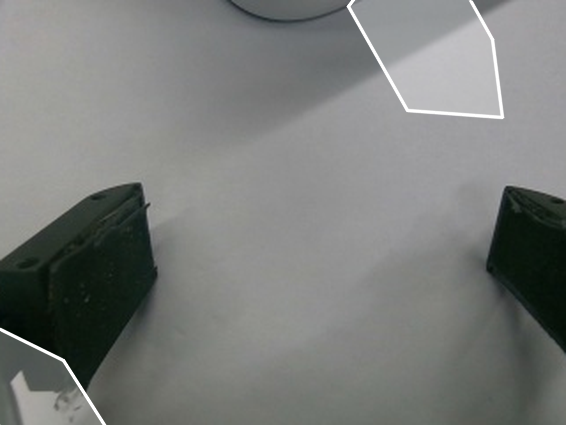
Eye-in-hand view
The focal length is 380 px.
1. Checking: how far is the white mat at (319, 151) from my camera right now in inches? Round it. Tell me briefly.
The estimated depth of the white mat at (319, 151) from the camera is 4 inches.
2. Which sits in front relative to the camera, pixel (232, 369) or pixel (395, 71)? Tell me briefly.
Depth-wise, of pixel (232, 369) and pixel (395, 71), the nearer is pixel (232, 369).
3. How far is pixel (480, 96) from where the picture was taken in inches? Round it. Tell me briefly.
The z-distance from the camera to pixel (480, 96) is 5 inches.
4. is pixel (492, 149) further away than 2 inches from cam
yes
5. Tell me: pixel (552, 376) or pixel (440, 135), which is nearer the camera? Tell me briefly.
Of pixel (552, 376) and pixel (440, 135), the lower depth value goes to pixel (552, 376).
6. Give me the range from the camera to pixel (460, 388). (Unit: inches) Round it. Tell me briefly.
Measured from the camera, pixel (460, 388) is 3 inches away.
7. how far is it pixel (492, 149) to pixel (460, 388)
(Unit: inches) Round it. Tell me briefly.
Measured in 3D, the distance from pixel (492, 149) to pixel (460, 388) is 3 inches.
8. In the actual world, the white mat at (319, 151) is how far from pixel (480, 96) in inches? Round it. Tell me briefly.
The straight-line distance between the white mat at (319, 151) and pixel (480, 96) is 2 inches.
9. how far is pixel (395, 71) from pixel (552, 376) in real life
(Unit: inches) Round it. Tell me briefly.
The distance from pixel (552, 376) to pixel (395, 71) is 4 inches.
